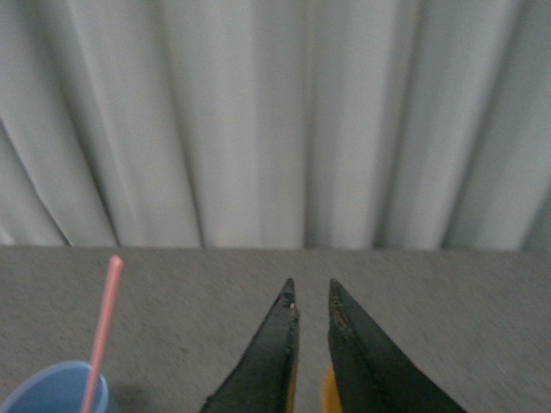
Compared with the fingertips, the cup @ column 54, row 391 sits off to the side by 19.3 cm to the left.
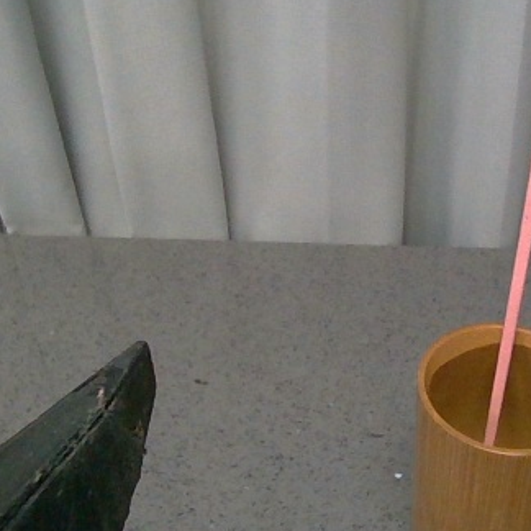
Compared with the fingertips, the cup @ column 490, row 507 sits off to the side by 5.2 cm to the right.
